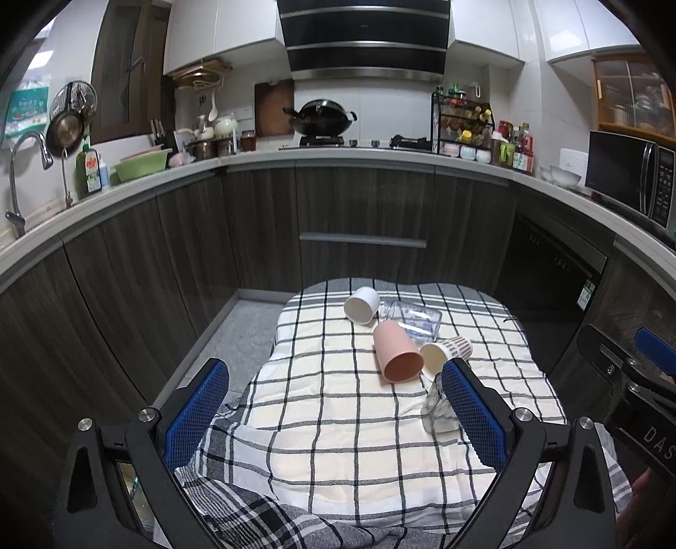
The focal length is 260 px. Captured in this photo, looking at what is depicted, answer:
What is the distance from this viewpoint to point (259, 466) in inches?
9.93

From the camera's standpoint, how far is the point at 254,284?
1386 millimetres

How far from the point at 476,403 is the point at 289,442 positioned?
1.074 ft

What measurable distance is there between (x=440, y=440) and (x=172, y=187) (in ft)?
3.52

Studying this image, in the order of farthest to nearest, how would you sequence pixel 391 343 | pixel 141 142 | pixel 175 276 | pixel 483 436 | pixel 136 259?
pixel 141 142
pixel 175 276
pixel 136 259
pixel 391 343
pixel 483 436

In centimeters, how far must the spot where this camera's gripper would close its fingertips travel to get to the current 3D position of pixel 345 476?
26.3

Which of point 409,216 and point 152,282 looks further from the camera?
point 409,216

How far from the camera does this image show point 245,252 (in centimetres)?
128.8

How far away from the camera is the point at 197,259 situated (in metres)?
1.00

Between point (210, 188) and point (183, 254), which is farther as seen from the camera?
point (210, 188)

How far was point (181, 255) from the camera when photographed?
2.930 ft

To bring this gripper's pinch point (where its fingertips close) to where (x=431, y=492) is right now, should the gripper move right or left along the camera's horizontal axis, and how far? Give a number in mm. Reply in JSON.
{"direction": "right", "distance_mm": 127}

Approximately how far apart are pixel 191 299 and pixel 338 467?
0.95 metres

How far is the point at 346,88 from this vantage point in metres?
1.24

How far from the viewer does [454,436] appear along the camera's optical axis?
1.045 ft

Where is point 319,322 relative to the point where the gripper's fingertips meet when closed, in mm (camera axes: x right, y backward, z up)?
(-35, -436, -44)

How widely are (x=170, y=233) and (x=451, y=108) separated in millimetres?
1484

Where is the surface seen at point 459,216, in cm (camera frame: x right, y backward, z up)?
(54.8, -102.5, 30.9)

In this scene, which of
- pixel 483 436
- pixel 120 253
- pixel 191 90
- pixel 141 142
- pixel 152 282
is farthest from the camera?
pixel 191 90

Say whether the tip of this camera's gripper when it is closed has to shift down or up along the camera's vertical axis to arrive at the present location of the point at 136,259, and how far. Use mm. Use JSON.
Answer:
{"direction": "up", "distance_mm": 121}

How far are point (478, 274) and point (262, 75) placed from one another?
5.749ft

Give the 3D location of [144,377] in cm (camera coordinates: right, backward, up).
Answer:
(-67.5, -69.4, -32.0)

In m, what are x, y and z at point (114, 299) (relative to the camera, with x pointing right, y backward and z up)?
(-0.664, -0.570, -0.039)

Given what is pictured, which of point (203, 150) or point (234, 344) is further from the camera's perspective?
point (203, 150)

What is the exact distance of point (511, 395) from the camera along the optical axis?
1.196ft

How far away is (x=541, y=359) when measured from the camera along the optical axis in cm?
67.4

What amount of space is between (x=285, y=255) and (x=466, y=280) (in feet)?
2.98
